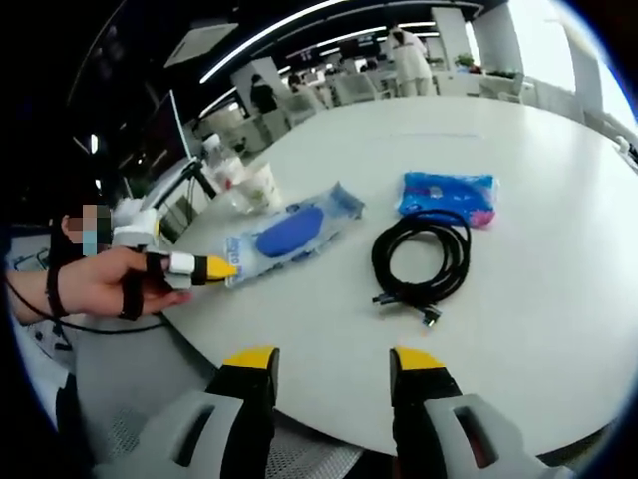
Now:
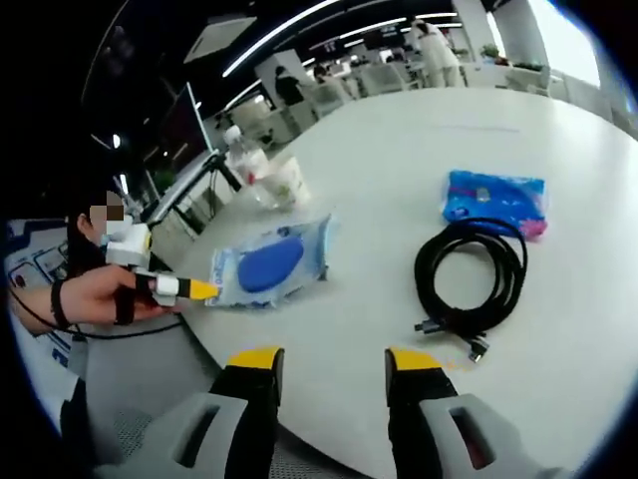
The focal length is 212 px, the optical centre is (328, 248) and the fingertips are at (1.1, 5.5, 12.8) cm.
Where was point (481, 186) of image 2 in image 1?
[434, 184]
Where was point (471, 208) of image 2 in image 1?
[423, 203]
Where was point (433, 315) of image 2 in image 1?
[388, 290]
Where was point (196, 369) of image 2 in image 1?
[184, 367]
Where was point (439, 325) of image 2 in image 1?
[393, 298]
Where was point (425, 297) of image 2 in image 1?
[381, 277]
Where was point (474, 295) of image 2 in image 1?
[424, 273]
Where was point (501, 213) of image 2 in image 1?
[453, 206]
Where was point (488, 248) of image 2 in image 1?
[439, 236]
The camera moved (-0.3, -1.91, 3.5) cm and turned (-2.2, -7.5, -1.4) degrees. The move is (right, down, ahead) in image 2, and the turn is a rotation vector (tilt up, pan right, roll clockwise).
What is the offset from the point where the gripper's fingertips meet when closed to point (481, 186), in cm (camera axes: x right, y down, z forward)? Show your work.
Same point in image 1: (434, 184)
Lens distortion: too large to triangulate
Depth: about 19.4 cm
Right of the camera: about 18.2 cm
Down from the camera: about -7.4 cm
From the fingertips = (right, down, depth) - fingertips = (18.2, -7.4, 19.4) - (1.1, 5.5, 12.8) = (17.1, -12.9, 6.6) cm
Between the fingers? no
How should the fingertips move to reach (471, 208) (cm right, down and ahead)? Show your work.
Same point in image 1: (423, 203)
Lens distortion: too large to triangulate
Depth: about 19.7 cm
Right of the camera: about 16.2 cm
Down from the camera: about -4.6 cm
From the fingertips = (right, down, depth) - fingertips = (16.2, -4.6, 19.7) - (1.1, 5.5, 12.8) = (15.1, -10.1, 6.9) cm
Between the fingers? no
